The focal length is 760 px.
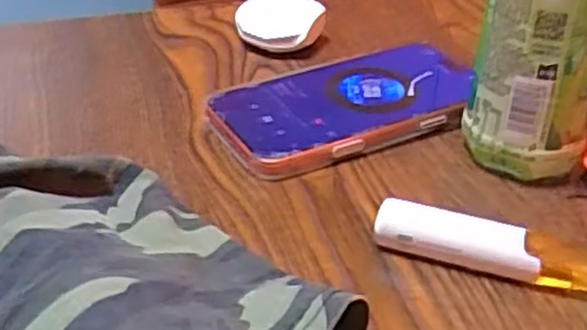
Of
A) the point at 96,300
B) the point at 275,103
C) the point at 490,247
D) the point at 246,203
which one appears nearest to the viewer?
the point at 96,300

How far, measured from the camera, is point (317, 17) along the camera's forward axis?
508 millimetres

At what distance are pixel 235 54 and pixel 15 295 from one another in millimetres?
295

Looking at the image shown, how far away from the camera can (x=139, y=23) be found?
541 mm

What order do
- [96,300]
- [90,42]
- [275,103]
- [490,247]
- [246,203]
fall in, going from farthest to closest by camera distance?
[90,42]
[275,103]
[246,203]
[490,247]
[96,300]

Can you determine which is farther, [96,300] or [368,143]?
[368,143]

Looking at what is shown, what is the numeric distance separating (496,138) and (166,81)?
0.675 feet

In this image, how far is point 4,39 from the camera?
514mm

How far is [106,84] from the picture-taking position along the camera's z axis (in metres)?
0.470

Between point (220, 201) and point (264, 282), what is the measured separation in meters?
0.074

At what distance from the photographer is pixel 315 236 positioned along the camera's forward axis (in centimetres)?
35.6

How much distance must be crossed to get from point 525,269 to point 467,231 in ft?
0.091

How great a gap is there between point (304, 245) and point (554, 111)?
0.451 feet

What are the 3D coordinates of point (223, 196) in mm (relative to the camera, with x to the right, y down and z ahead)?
(-35, 16, 380)

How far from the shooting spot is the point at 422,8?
589mm

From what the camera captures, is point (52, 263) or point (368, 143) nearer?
point (52, 263)

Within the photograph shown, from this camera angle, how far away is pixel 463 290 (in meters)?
0.334

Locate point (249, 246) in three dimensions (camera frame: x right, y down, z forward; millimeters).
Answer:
(-20, 37, 346)

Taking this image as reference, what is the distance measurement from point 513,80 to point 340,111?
0.328ft

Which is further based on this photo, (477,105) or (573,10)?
(477,105)

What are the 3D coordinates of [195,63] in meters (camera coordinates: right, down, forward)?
(-0.066, -0.069, 0.505)

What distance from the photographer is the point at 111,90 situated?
0.465 meters

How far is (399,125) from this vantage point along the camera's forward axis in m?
0.420
